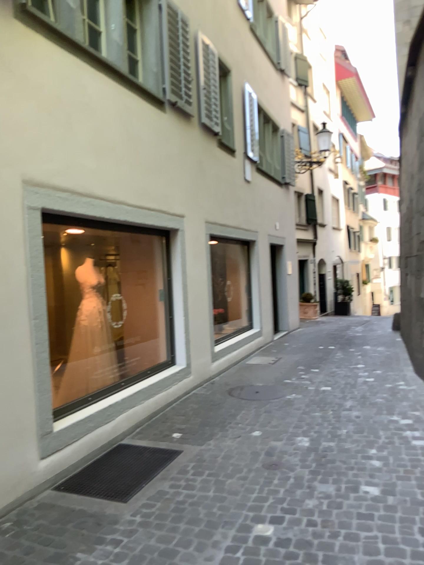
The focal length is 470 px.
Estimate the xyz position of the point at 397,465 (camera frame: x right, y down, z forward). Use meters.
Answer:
(1.34, 1.35, 3.39)

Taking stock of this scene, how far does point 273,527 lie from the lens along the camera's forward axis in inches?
107

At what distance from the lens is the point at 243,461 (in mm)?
3668

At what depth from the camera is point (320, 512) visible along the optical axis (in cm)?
283

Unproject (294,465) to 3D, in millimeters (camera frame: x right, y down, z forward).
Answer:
(611, 1397, 3521)

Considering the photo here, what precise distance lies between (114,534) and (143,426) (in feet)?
5.86

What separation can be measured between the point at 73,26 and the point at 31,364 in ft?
9.03

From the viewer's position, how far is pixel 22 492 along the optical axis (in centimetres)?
319

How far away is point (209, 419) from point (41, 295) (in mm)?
2152

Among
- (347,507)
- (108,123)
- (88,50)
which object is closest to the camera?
(347,507)

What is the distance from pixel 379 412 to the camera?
4562 millimetres

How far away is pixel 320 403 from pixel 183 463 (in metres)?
1.89

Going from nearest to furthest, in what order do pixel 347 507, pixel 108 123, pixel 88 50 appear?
pixel 347 507, pixel 88 50, pixel 108 123

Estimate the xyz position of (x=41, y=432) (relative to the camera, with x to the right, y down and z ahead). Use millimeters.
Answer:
(-1243, 1105, 3391)

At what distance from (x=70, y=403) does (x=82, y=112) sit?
2502 millimetres

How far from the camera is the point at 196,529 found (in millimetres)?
2756

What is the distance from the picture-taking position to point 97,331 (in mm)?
4453

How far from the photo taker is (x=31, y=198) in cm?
338

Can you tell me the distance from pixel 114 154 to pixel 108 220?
2.12 ft

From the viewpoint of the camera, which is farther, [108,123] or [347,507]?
[108,123]

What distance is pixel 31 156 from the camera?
11.1 ft
